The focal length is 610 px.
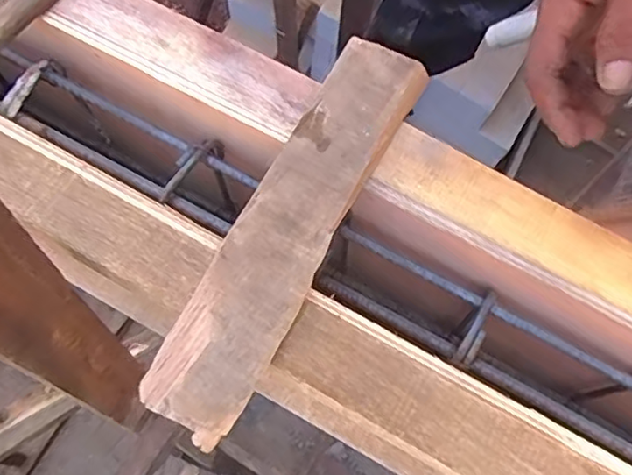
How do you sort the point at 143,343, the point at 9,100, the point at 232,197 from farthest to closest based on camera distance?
the point at 143,343 > the point at 232,197 > the point at 9,100

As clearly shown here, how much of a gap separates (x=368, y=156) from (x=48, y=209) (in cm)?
26.0

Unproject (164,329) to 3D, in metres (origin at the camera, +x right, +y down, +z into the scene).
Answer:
(-0.209, 0.126, 0.834)

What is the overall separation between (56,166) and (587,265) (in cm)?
43.7

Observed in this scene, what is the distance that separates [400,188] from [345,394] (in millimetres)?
174

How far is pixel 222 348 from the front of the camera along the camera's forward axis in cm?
43.5

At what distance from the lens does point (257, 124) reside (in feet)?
1.705

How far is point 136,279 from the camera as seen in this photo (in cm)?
46.8

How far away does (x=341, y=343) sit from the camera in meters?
0.457

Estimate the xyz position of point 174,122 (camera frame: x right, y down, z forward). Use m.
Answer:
(-0.141, -0.115, 0.604)

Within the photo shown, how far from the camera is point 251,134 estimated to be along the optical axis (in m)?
0.529

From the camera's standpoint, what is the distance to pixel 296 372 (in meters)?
0.449

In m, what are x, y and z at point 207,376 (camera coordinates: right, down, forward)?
(-0.077, 0.098, 0.429)

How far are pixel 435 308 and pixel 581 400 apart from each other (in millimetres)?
182

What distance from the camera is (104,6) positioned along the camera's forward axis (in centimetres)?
55.1

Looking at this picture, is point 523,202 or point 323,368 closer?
point 323,368

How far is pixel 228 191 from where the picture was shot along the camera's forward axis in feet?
2.240

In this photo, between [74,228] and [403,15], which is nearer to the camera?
[74,228]

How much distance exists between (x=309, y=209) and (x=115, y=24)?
25.5 centimetres

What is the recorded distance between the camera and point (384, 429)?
439mm

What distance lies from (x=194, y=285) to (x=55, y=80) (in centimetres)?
27.3

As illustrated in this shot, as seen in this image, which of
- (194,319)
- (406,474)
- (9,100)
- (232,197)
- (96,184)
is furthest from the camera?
(406,474)

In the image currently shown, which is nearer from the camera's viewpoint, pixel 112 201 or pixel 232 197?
pixel 112 201
